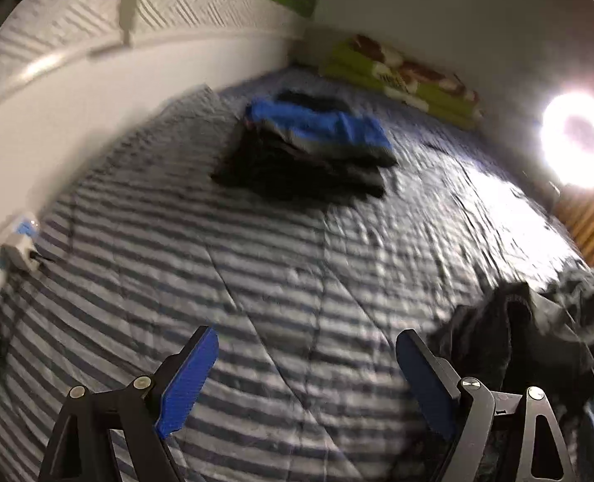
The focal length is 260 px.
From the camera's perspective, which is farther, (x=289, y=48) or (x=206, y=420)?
(x=289, y=48)

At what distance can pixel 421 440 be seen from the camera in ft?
0.51

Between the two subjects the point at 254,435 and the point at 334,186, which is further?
the point at 334,186

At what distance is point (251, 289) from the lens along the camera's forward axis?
0.24 m

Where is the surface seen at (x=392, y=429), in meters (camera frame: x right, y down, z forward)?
(0.080, 0.159, 0.164)

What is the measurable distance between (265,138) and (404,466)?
37.9 cm

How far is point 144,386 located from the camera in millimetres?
63

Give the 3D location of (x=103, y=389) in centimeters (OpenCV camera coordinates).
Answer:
(-16.8, 12.2, 14.5)

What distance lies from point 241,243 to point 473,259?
33.9cm

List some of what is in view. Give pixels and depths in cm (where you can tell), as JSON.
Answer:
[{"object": "bright ring light", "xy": [579, 139]}, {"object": "green patterned blanket", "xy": [406, 78], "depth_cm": 104.4}, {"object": "white wall", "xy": [97, 99]}]

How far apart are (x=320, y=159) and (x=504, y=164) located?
1119 mm

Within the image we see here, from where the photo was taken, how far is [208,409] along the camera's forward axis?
160 mm

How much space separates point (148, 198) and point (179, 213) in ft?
0.21

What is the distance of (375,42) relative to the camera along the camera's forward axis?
995mm

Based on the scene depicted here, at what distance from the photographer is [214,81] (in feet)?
2.29

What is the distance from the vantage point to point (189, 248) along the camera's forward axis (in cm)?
26.5

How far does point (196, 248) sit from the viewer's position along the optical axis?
267mm

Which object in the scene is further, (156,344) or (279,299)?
(279,299)
